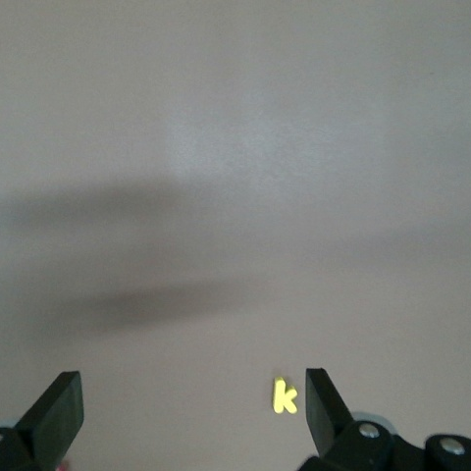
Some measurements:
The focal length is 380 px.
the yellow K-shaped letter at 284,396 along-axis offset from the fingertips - 177mm.
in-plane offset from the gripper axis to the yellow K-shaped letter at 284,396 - Right: 72mm and down: 111mm.
